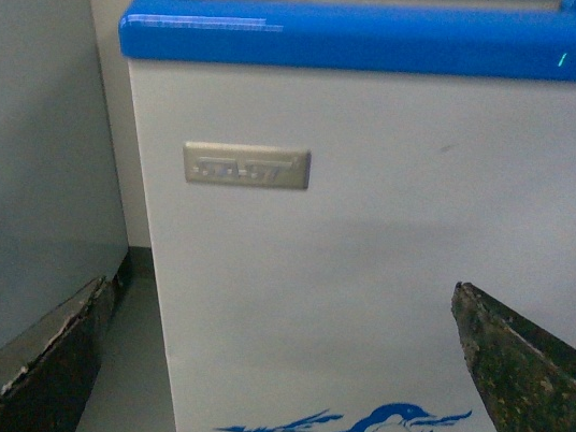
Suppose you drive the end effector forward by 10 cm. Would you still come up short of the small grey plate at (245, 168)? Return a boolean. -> True
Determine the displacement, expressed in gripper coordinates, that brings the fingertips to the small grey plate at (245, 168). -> 0.8 cm to the left / 3.5 cm down / 14.6 cm forward
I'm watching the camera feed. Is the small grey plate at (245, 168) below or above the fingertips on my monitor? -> Above
